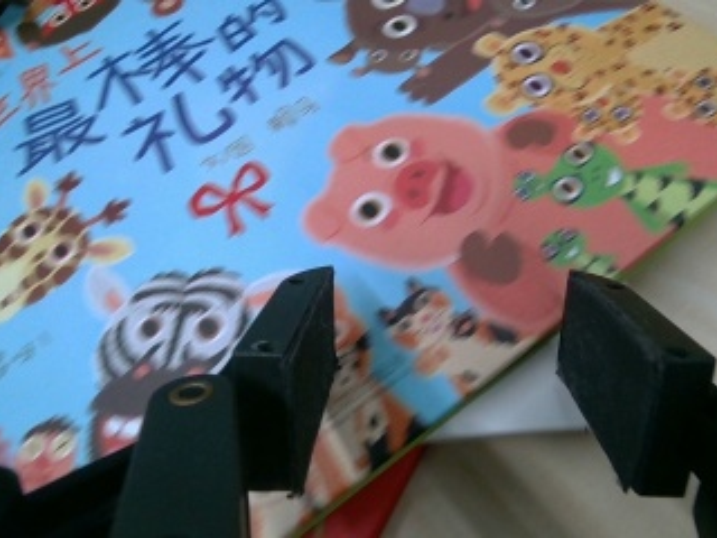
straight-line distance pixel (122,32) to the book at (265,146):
9.1 centimeters.
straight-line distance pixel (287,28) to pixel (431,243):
10.2 centimeters.
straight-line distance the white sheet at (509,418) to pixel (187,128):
12.3 centimeters.
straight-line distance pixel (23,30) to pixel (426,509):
22.5 centimeters.
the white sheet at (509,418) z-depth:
9.5 centimeters.
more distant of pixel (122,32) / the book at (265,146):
Pixel (122,32).
